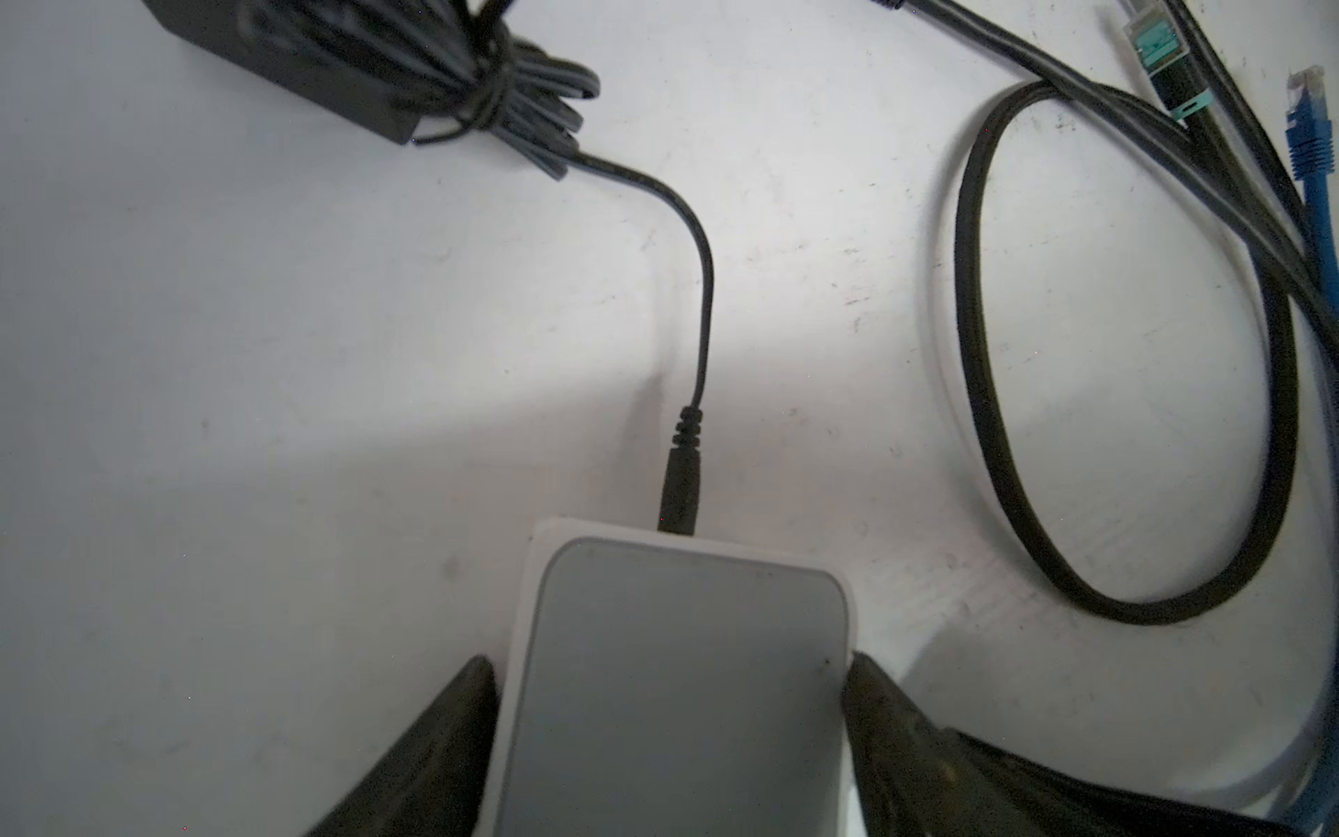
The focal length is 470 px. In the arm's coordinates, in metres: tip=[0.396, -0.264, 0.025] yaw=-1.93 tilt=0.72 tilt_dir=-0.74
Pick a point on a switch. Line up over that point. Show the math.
Switch: pixel (681, 724)
Spot straight below the gripper: (662, 680)
Offset right in the image ≈ 0.000 m
Offset up in the image ≈ -0.003 m
Image right, in the arm's axes = (cos(yaw), sin(yaw)) = (cos(-1.93), sin(-1.93)) = (-0.352, -0.936)
Image up, in the arm's axes = (-sin(yaw), cos(yaw)) = (0.936, -0.352)
Move = offset right · image right + offset up · image up = 0.000 · (-0.352, -0.936) + (-0.003) · (0.936, -0.352) = (-0.003, 0.001) m
Goal = tip + move = (0.396, -0.264) + (-0.003, 0.001) = (0.393, -0.263) m
Distance to move = √((-0.003)² + 0.001²) = 0.003 m
Lined up already (within 0.02 m)? 0.003 < 0.02, so yes
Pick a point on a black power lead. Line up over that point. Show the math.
Black power lead: pixel (681, 485)
Spot straight below the gripper: (662, 680)
Offset right in the image ≈ 0.006 m
Offset up in the image ≈ 0.036 m
Image right, in the arm's axes = (cos(yaw), sin(yaw)) = (cos(-1.93), sin(-1.93)) = (-0.352, -0.936)
Image up, in the arm's axes = (-sin(yaw), cos(yaw)) = (0.936, -0.352)
Move = offset right · image right + offset up · image up = 0.006 · (-0.352, -0.936) + 0.036 · (0.936, -0.352) = (0.032, -0.018) m
Goal = tip + move = (0.396, -0.264) + (0.032, -0.018) = (0.428, -0.282) m
Distance to move = √(0.032² + (-0.018)²) = 0.037 m
Lined up already (within 0.02 m)? 0.037 ≥ 0.02, so no
